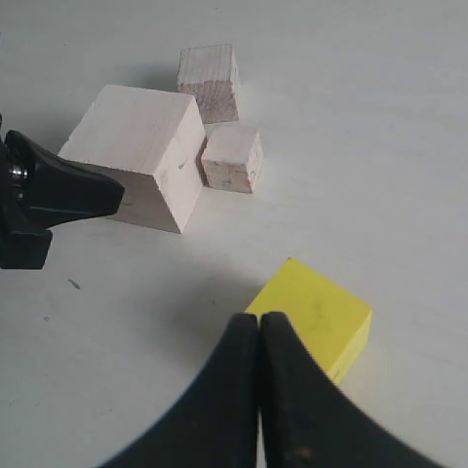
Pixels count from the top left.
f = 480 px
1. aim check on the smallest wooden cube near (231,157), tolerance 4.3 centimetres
yep
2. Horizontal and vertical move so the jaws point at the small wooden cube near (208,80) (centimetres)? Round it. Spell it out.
left: four centimetres, up: four centimetres
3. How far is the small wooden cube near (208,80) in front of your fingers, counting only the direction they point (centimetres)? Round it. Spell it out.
thirty-three centimetres
